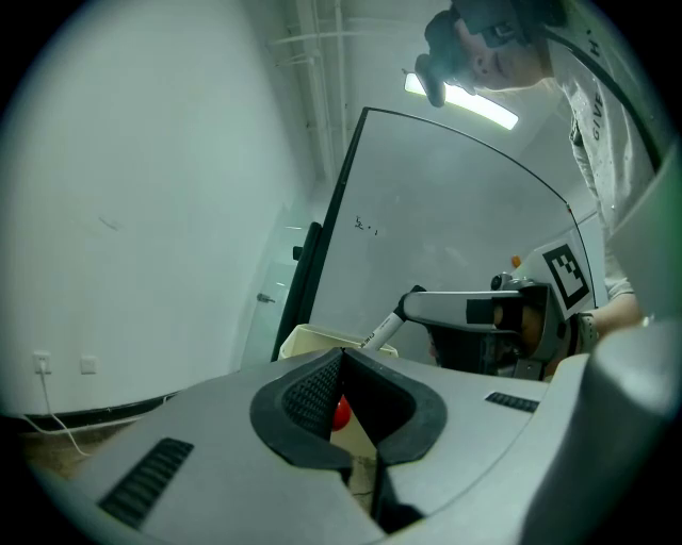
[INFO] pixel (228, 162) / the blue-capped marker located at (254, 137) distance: not in this picture
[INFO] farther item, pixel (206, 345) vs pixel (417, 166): pixel (206, 345)
